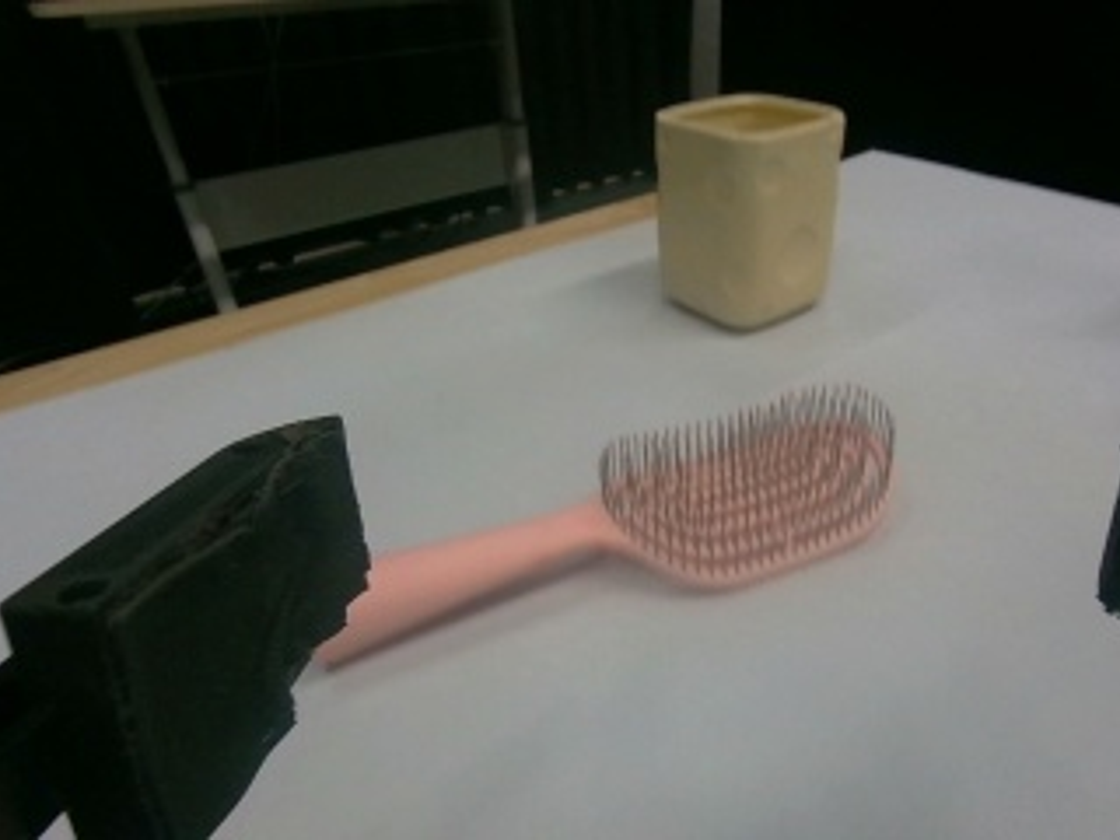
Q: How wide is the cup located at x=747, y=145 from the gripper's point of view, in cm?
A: 9.7 centimeters
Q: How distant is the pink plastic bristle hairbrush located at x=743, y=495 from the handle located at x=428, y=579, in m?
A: 0.120 meters
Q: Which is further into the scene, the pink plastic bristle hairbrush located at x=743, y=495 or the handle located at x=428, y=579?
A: The pink plastic bristle hairbrush
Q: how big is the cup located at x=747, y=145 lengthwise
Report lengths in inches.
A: 5.5 inches
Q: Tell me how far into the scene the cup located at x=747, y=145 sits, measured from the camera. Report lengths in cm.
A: 37.1 centimeters
